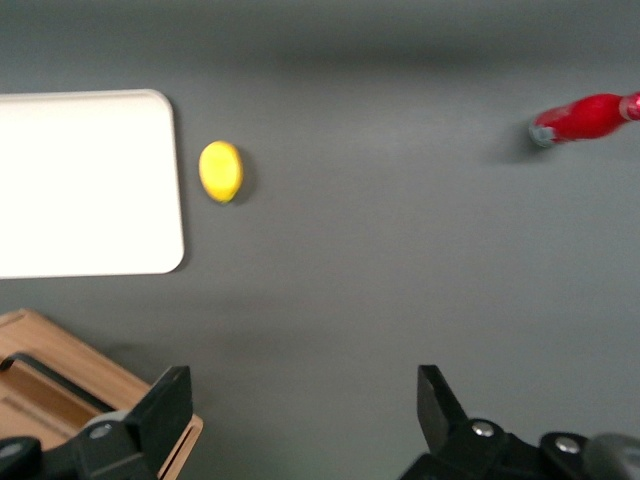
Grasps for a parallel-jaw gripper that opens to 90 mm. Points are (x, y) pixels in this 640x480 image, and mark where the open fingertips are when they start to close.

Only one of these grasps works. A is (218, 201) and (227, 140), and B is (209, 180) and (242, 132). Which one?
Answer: A

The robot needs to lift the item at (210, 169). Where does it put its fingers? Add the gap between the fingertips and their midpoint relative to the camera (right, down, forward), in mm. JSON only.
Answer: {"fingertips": [[199, 172], [250, 172]], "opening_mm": 75, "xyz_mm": [-146, -100, 566]}

